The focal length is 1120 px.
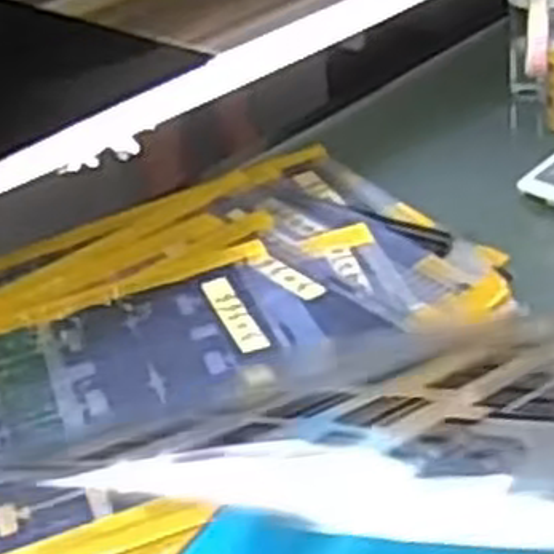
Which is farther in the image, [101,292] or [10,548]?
[101,292]

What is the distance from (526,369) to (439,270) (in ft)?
1.60

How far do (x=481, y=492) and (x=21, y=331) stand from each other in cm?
66.3

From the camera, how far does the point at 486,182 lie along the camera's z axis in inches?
48.22

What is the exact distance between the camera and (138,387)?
86.0 cm

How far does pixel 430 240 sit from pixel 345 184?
13.1 cm

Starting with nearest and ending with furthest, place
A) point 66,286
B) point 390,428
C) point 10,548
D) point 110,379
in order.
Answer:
point 390,428 → point 10,548 → point 110,379 → point 66,286

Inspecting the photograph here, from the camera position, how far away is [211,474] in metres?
0.37

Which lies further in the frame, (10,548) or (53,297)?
(53,297)

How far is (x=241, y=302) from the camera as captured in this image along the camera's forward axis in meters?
0.92

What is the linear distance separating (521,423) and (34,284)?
67.1cm

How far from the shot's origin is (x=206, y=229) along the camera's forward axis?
102.5 cm

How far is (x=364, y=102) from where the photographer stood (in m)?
1.25

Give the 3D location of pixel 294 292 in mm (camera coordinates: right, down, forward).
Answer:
(15, 13, 930)

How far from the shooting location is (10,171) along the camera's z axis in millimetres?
641

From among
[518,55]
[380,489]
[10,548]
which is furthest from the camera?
[518,55]

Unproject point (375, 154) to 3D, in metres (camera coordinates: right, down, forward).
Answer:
(0.112, -0.139, 1.259)

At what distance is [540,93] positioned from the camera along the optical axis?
1164mm

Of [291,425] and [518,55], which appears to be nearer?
[291,425]

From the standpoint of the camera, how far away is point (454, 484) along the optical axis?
1.078 feet

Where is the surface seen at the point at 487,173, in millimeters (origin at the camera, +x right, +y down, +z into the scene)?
(233, -115, 1223)

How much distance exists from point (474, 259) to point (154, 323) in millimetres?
270

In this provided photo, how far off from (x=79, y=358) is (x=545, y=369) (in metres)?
0.52
